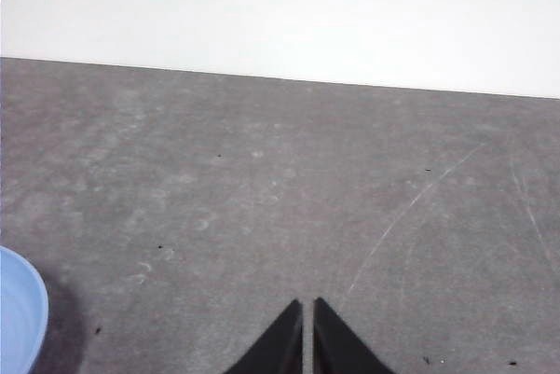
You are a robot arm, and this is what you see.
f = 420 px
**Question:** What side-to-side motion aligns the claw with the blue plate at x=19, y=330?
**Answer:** 6.6 in to the left

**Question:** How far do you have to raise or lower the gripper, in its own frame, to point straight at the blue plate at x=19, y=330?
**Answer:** 3.1 in down

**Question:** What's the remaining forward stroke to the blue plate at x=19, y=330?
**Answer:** 3.9 in

